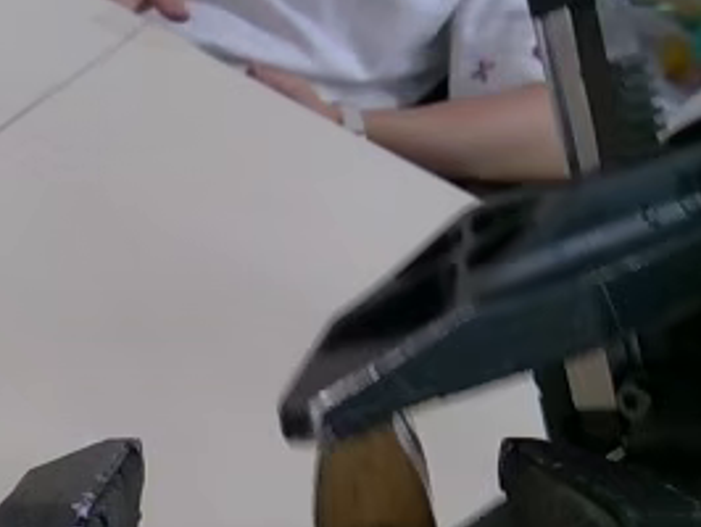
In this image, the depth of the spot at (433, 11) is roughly 99cm.
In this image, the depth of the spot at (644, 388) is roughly 15cm.
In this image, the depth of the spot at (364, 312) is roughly 10cm.
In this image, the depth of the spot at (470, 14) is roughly 100cm.
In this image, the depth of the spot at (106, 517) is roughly 9cm.
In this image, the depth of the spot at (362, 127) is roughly 89cm.
